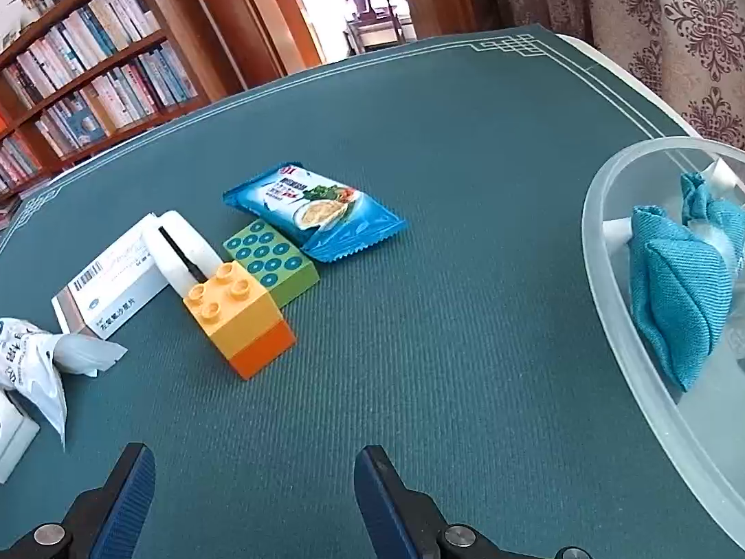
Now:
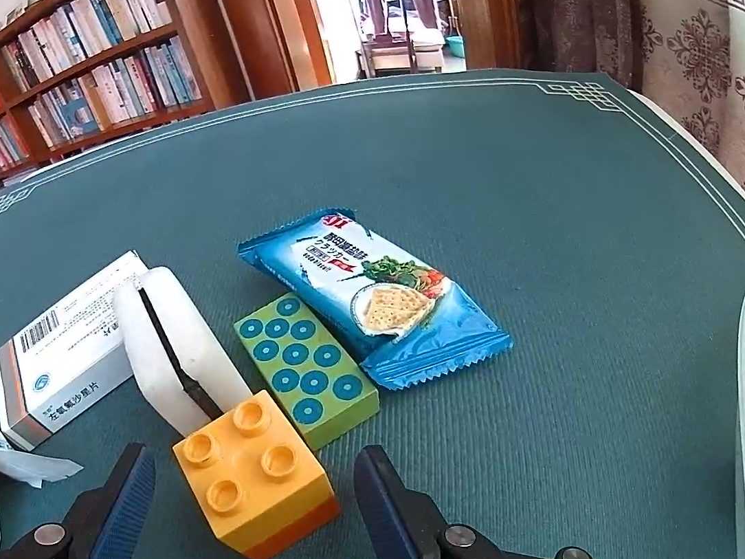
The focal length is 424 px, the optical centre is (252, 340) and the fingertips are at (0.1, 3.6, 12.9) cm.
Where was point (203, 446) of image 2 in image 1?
[199, 291]
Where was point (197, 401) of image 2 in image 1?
[197, 278]
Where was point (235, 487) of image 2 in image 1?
[217, 305]
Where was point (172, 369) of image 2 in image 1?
[181, 259]
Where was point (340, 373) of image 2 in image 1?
[289, 256]
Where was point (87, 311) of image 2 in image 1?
[123, 255]
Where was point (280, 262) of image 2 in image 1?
[250, 201]
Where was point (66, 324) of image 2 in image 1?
[108, 266]
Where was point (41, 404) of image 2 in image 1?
[95, 317]
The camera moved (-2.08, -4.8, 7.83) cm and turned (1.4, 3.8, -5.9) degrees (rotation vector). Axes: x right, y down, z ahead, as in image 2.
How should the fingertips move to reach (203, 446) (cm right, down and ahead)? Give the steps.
In image 1: (199, 291)
Lens distortion: small
With the camera's turn undone = (199, 291) rotated by (-1.4, -3.8, 5.9) degrees = (175, 294)
Disparity in y = 294 - 446 = -152 px
Pixels from centre = 294 - 340 = -46 px
Depth = (focal length * move down - pixels from centre * move ahead) / disparity = (424 * (-4.8) - (-46) * 7.83) / (-152) = (-2035.2 - (-360.18)) / (-152) = -1675.02 / (-152) = 11.0 cm
Right of the camera = (x - centre x) * depth / focal length = (203 - 252) * 11.0 / 424 = -1.3 cm
Down from the camera = (y - centre y) * depth / focal length = (446 - 340) * 11.0 / 424 = 2.8 cm
Offset = (right, down, depth) - fingertips = (-1.3, 2.8, 11.0) - (0.1, 3.6, 12.9) = (-1.4, -0.8, -1.9) cm
Between the fingers? maybe
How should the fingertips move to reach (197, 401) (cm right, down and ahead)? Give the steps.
In image 1: (197, 278)
Lens distortion: small
With the camera's turn undone = (197, 278) rotated by (-1.4, -3.8, 5.9) degrees = (175, 281)
Disparity in y = 281 - 401 = -120 px
Pixels from centre = 281 - 340 = -59 px
Depth = (focal length * move down - pixels from centre * move ahead) / disparity = (424 * (-4.8) - (-59) * 7.83) / (-120) = (-2035.2 - (-461.97)) / (-120) = -1573.23 / (-120) = 13.1 cm
Right of the camera = (x - centre x) * depth / focal length = (197 - 252) * 13.1 / 424 = -1.7 cm
Down from the camera = (y - centre y) * depth / focal length = (401 - 340) * 13.1 / 424 = 1.9 cm
Offset = (right, down, depth) - fingertips = (-1.7, 1.9, 13.1) - (0.1, 3.6, 12.9) = (-1.8, -1.7, 0.2) cm
Between the fingers? maybe
